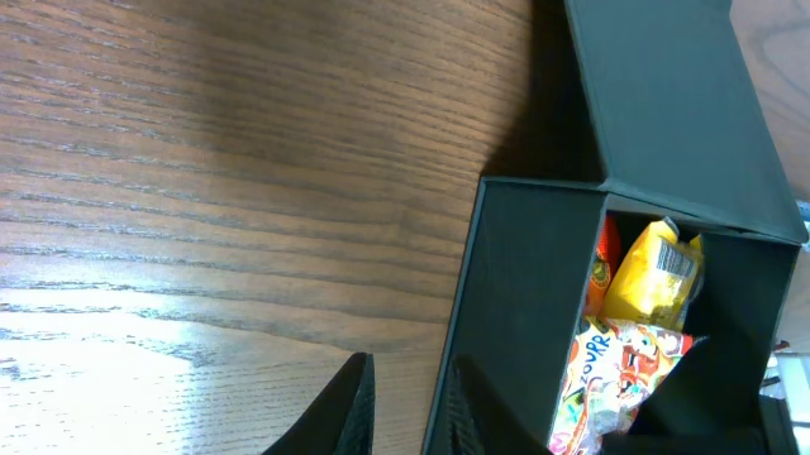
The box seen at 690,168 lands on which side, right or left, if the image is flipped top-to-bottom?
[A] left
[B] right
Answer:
[B] right
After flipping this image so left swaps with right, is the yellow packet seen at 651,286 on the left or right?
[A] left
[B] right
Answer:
[A] left
